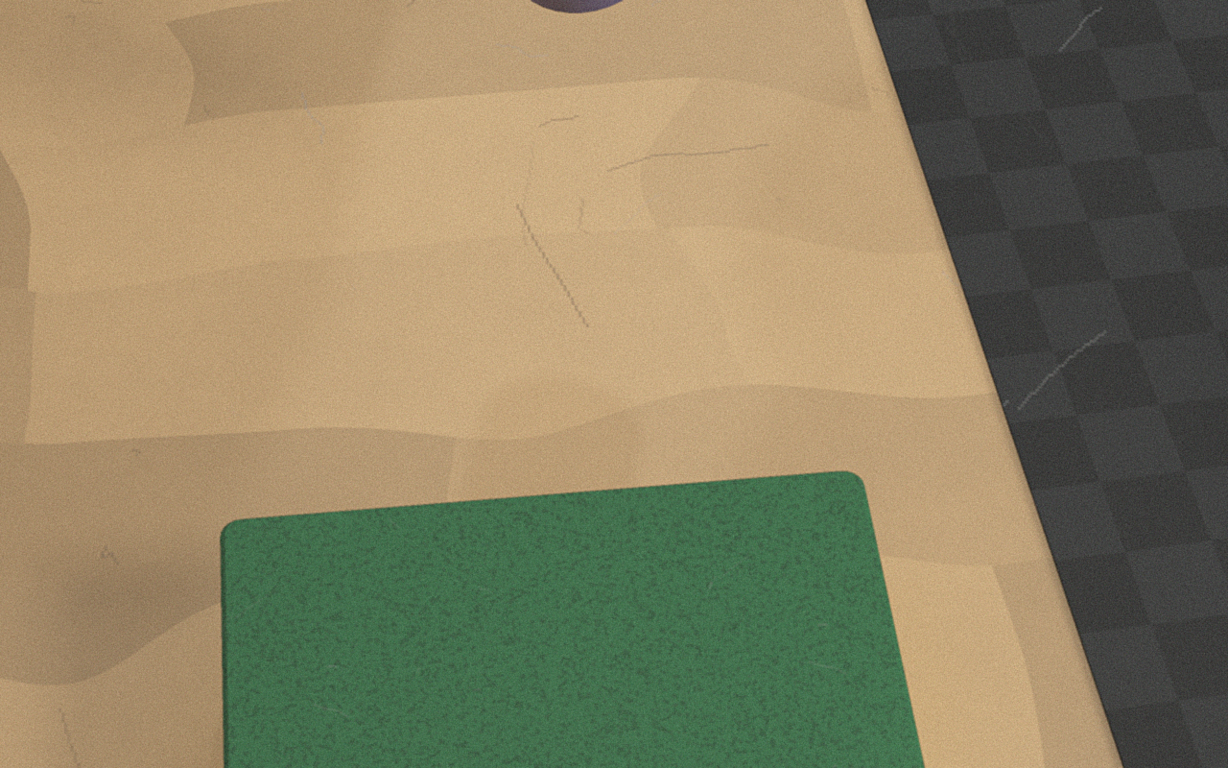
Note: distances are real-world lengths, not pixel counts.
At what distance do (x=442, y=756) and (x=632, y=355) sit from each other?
124 mm

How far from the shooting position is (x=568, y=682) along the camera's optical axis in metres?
0.446

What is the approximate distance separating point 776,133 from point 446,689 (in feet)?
0.590

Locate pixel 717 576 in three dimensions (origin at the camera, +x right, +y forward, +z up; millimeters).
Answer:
(18, 461, -33)

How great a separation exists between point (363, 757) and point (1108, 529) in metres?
0.156

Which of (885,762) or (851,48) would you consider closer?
(885,762)

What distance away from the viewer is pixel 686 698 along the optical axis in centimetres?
44.4

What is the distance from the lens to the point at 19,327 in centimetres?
54.0

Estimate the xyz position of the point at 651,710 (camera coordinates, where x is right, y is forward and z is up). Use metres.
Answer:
(0.006, 0.443, -0.054)

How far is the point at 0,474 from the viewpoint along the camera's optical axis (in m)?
0.515

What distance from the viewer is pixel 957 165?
57.0 centimetres

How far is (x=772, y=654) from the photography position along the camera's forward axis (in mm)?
450

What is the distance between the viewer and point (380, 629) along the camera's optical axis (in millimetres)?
453

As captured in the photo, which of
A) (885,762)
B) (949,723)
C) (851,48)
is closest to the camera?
(885,762)

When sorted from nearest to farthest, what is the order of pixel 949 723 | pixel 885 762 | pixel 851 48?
1. pixel 885 762
2. pixel 949 723
3. pixel 851 48

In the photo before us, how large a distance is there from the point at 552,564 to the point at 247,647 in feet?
0.177

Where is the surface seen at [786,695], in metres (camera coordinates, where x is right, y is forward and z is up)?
(0.029, 0.445, -0.052)

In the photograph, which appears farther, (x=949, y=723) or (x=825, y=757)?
(x=949, y=723)

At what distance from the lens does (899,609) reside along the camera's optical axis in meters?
0.496

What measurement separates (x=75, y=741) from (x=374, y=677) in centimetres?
6.5

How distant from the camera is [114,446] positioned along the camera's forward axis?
0.520 metres

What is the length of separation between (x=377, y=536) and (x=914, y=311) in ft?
0.444

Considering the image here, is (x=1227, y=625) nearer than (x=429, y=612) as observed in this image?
No
